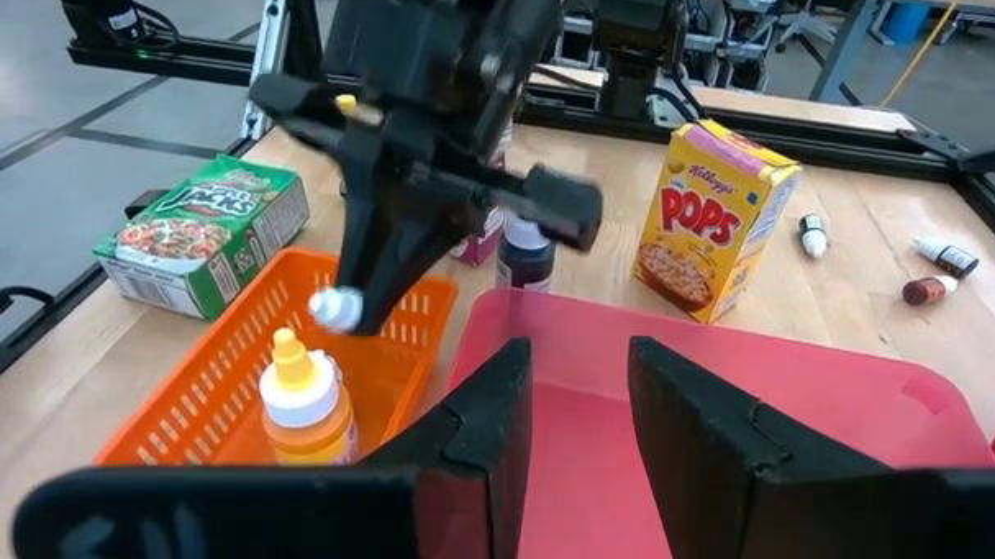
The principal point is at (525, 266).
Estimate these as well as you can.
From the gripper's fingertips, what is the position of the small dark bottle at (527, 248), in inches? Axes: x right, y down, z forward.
(-0.4, -1.1, 7.5)

